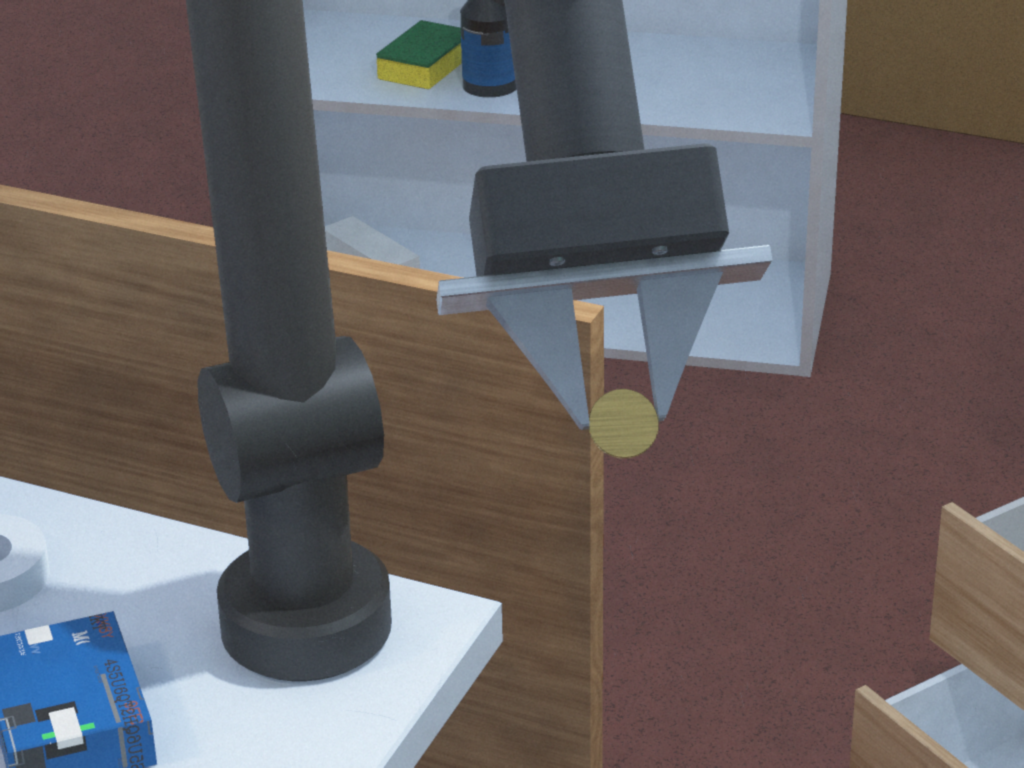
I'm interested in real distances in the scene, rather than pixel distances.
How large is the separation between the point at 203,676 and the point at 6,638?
4.03 inches

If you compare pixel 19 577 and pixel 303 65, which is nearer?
pixel 303 65

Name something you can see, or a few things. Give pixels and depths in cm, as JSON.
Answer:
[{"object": "coin", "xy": [623, 423], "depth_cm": 78.4}]

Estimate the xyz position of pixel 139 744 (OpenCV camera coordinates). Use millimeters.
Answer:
(-183, 177, 1172)

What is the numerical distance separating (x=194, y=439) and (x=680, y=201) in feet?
2.450

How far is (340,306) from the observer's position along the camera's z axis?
1372 millimetres

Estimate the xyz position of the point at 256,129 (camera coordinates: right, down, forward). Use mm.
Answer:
(-118, -117, 1102)

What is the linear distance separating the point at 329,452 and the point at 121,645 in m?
0.152

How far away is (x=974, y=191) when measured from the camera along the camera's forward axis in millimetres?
3317

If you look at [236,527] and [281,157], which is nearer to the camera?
[281,157]

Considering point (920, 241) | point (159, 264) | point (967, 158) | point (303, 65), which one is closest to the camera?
point (303, 65)

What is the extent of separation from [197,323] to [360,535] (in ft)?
0.534

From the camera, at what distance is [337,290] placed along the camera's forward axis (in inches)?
53.83

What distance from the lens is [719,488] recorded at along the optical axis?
2.710m

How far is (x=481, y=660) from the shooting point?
4.207ft

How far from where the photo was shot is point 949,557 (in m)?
2.113

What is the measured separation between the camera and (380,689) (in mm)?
1230

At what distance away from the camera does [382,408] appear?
1398mm
